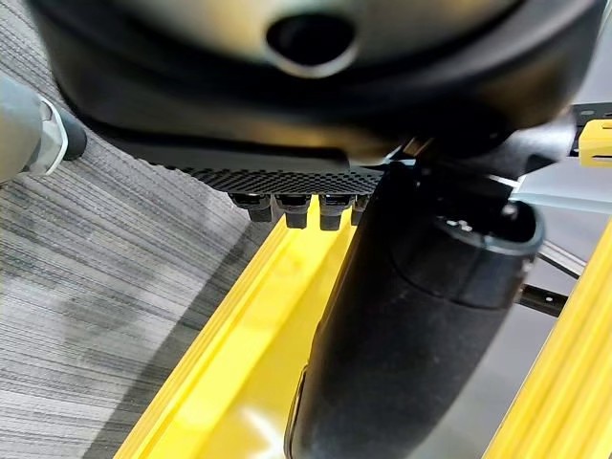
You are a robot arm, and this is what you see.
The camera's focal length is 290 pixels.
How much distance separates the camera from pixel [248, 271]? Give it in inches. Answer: 19.1 inches.
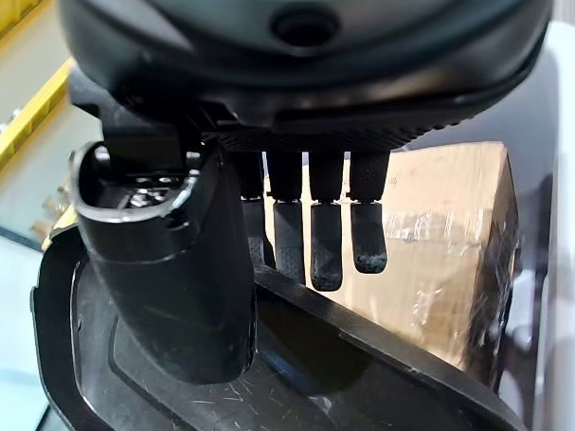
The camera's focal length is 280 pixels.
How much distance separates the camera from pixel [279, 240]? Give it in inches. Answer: 5.6 inches.
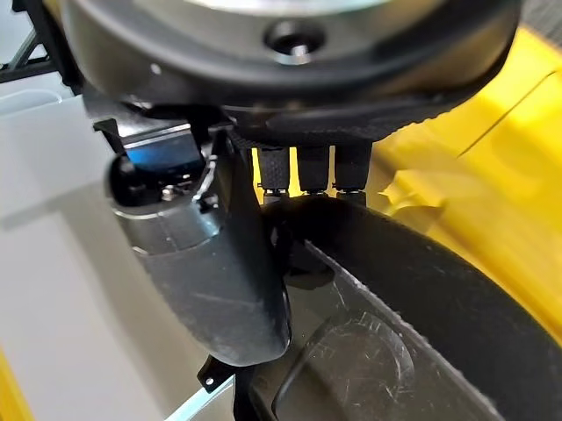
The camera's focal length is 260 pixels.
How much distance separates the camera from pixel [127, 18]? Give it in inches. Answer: 1.7 inches.
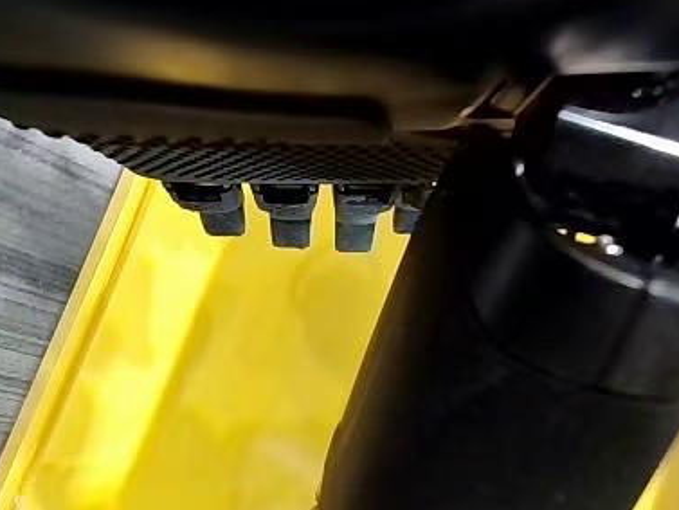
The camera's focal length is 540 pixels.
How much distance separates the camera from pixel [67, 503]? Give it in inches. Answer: 18.2 inches.
